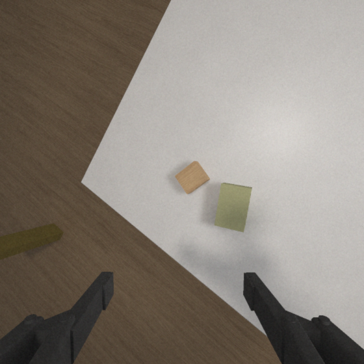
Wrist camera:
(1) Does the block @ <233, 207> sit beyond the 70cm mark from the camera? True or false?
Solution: false
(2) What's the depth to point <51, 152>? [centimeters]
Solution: 168.1
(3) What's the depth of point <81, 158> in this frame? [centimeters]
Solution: 158.7
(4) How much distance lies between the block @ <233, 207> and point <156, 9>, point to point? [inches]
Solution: 58.6
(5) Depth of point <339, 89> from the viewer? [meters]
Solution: 0.323
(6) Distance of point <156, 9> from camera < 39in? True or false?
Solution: false
